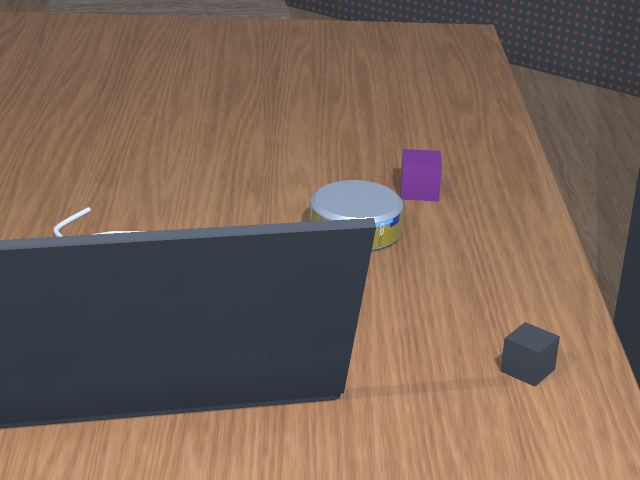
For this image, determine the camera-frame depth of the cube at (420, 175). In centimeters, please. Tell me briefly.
Depth: 121.3 cm.
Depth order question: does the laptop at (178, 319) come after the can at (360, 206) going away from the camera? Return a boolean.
false
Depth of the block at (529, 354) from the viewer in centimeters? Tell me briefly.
The camera is 94.6 cm from the block at (529, 354).
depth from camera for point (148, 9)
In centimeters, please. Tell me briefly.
About 227.6 cm from the camera.
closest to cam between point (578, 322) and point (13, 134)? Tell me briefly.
It looks like point (578, 322) is nearer.
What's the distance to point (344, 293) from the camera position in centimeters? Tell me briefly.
Depth: 83.3 cm.
